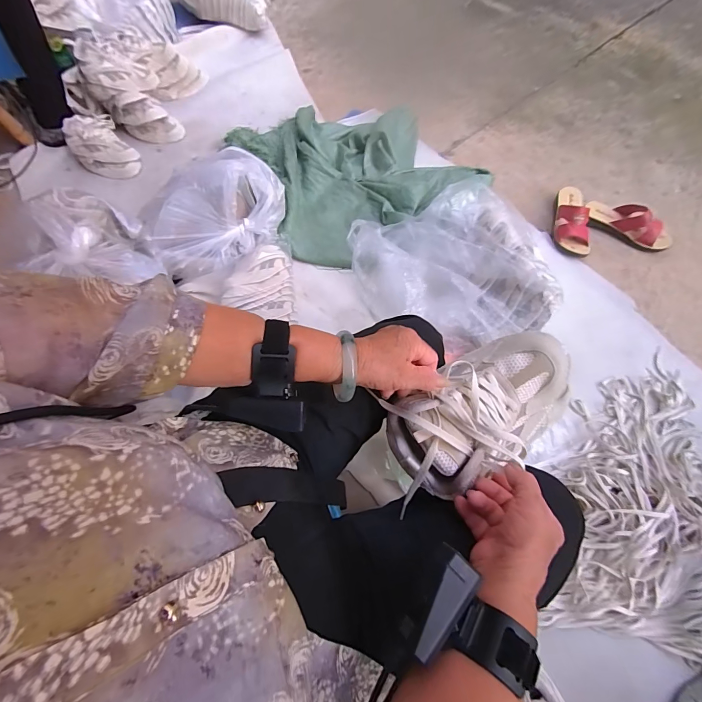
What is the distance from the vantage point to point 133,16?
1319mm

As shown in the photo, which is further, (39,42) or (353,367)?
(39,42)

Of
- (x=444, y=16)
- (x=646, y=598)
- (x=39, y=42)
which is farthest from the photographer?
(x=444, y=16)

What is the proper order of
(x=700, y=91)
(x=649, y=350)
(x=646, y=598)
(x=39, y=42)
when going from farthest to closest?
1. (x=700, y=91)
2. (x=39, y=42)
3. (x=649, y=350)
4. (x=646, y=598)

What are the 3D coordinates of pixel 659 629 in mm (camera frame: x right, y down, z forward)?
(545, 493, 626)

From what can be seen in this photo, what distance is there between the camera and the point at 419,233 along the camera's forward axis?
2.763 feet

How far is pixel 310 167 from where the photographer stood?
1.068 m

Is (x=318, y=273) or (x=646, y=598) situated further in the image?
(x=318, y=273)

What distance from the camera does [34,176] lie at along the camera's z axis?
118.8 centimetres

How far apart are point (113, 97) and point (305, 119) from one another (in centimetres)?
60.9

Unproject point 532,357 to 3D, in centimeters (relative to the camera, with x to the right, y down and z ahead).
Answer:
(19.5, 0.7, 38.1)

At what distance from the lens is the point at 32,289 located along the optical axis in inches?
8.95

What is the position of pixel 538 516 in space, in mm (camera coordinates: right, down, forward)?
(156, 138, 295)

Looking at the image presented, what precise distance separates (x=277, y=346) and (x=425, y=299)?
0.538 metres

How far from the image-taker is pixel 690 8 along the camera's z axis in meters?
1.500

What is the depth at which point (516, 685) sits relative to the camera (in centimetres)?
22.7

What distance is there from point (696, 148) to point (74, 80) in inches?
80.49

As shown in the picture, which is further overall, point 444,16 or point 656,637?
point 444,16

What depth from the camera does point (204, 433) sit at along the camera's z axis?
12.49 inches

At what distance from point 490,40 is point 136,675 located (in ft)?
6.524

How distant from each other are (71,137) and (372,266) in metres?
1.078

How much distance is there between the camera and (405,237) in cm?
86.9

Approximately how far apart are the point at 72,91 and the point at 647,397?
76.55 inches
